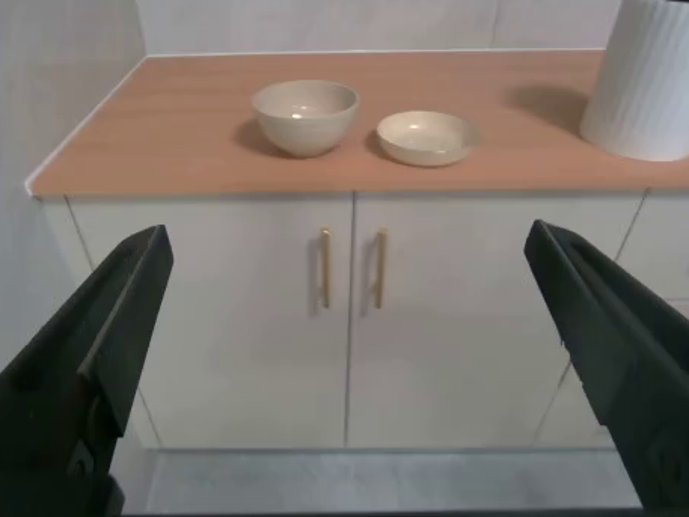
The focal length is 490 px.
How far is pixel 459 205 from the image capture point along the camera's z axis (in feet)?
2.191

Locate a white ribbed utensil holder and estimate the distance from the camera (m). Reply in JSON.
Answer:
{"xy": [668, 71], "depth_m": 0.610}

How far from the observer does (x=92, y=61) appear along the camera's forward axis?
2.553ft

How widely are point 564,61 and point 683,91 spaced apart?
478 millimetres

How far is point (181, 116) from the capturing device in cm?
76.7

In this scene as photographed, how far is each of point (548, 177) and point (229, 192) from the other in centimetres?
39.8

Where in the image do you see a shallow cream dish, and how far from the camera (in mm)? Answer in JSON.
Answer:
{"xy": [425, 136], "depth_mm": 717}

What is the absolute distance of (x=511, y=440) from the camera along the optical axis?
1.034m

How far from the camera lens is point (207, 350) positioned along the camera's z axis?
0.827 metres

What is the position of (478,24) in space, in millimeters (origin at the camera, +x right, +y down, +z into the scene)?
(283, -497, 1061)

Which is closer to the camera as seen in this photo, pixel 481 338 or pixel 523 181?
pixel 523 181

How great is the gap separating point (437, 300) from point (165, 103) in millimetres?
558

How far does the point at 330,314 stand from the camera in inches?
31.18

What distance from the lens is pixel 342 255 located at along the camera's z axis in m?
0.715

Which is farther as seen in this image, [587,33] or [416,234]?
[587,33]

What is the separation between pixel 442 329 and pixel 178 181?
47.9 centimetres

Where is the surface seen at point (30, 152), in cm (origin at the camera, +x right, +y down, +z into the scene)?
(-41.1, -13.8, 61.7)

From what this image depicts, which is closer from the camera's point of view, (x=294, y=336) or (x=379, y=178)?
(x=379, y=178)

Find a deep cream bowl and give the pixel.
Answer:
(305, 116)

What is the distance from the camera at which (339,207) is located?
2.152 ft
